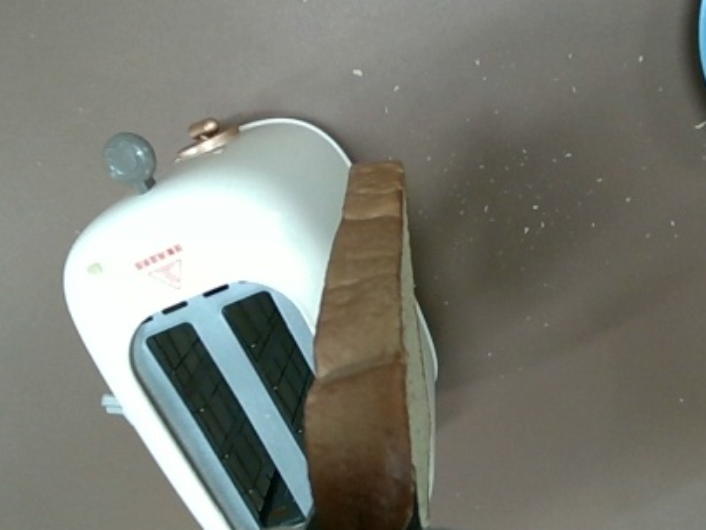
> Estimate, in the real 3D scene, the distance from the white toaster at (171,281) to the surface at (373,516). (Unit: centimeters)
I get 21.1 centimeters.
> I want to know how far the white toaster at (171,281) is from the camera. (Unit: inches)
The depth is 12.4 inches.
